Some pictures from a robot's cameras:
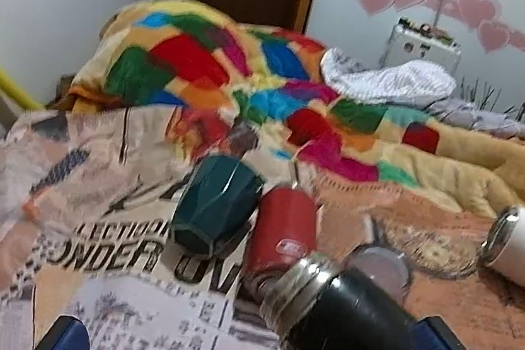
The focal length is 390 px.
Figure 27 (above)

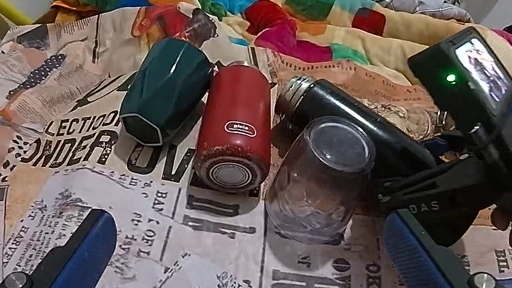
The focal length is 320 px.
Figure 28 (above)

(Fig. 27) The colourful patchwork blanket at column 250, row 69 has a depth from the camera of 940 millimetres.
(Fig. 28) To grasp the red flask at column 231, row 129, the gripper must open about 55 millimetres.
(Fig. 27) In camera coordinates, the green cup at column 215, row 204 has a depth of 345 millimetres.
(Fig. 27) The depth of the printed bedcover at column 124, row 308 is 310 millimetres.
